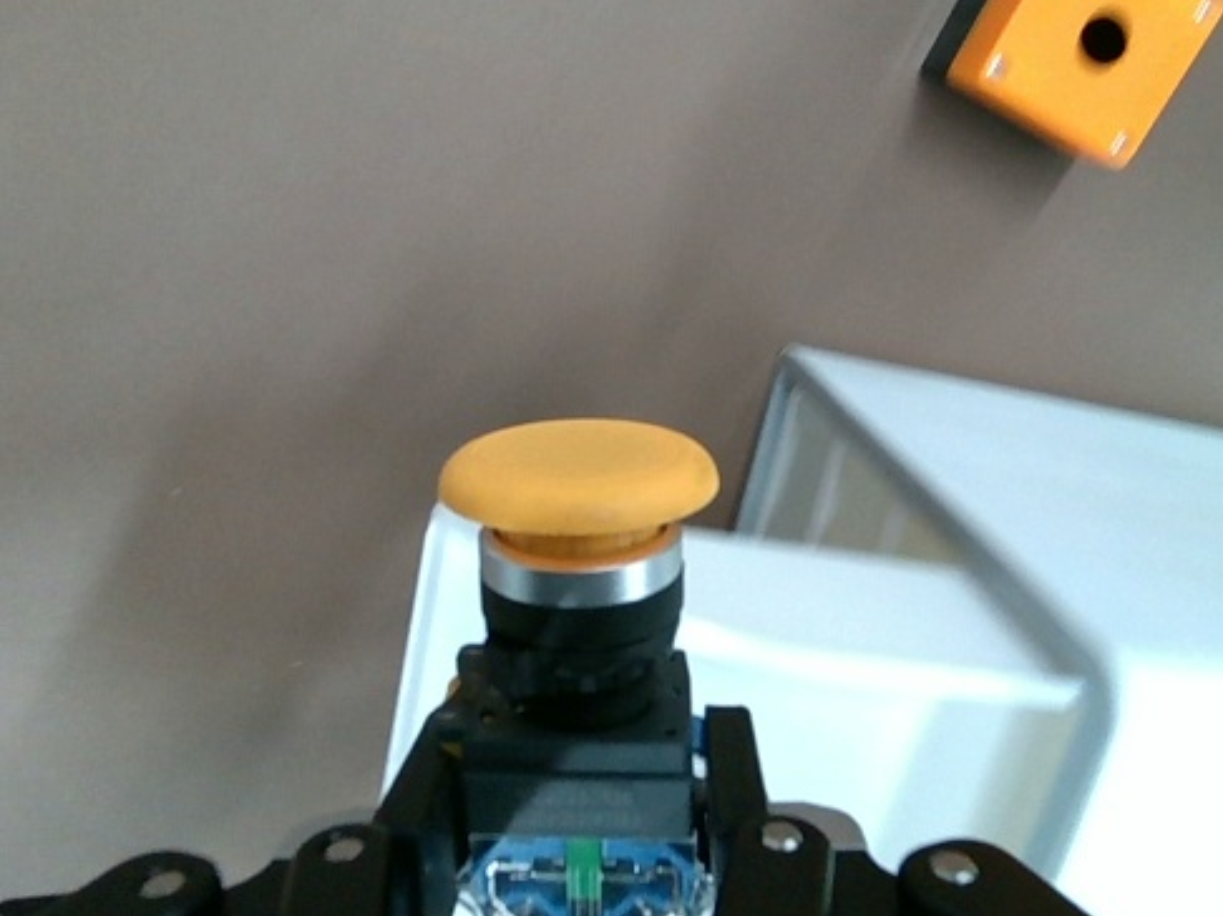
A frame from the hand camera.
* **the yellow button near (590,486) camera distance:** 133 mm
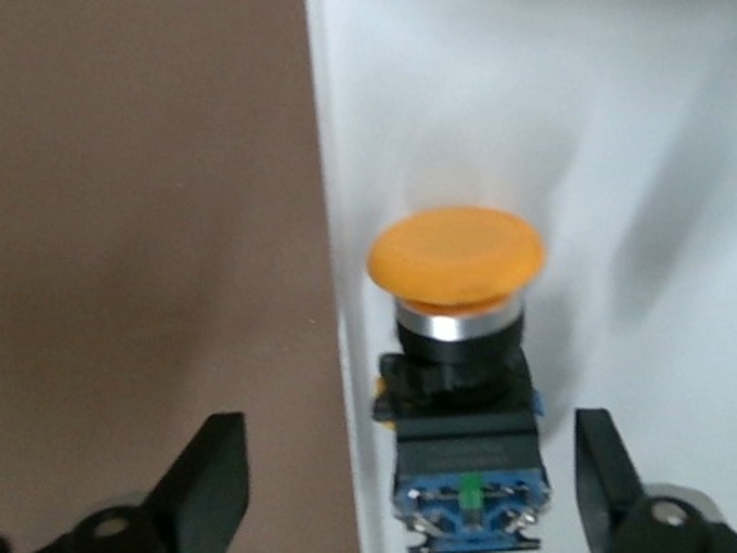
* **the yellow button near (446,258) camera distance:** 160 mm
